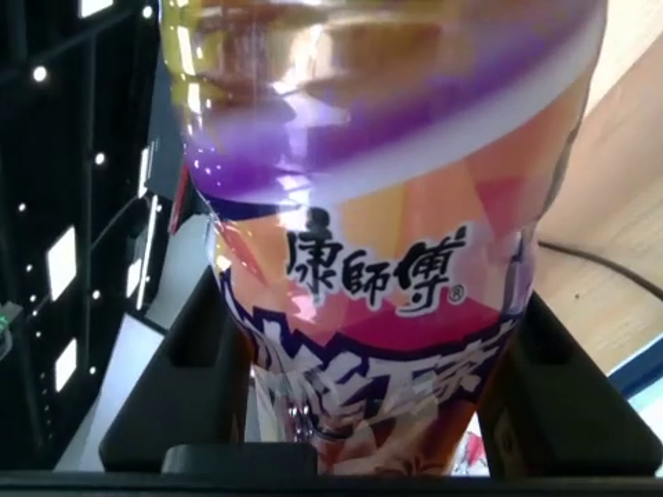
Find the distance between the spot at pixel <202, 365> and the camera. I need it in centimetres. No need to be exact.

Roughly 9 centimeters.

Find the distance between the spot at pixel <200, 337> and the camera. I need it in centimetres. No need to be exact.

Roughly 9 centimeters.

Find the distance between the spot at pixel <212, 467> and the camera. I need it in centimetres. No need to be exact.

Roughly 6 centimeters.

Find the distance between the spot at pixel <50, 383> and the camera. I need it in centimetres. No need to be exact.

Roughly 437 centimeters.

Find the distance between the spot at pixel <43, 334> and the camera. I need it in centimetres. No need to be exact.

Roughly 408 centimeters.

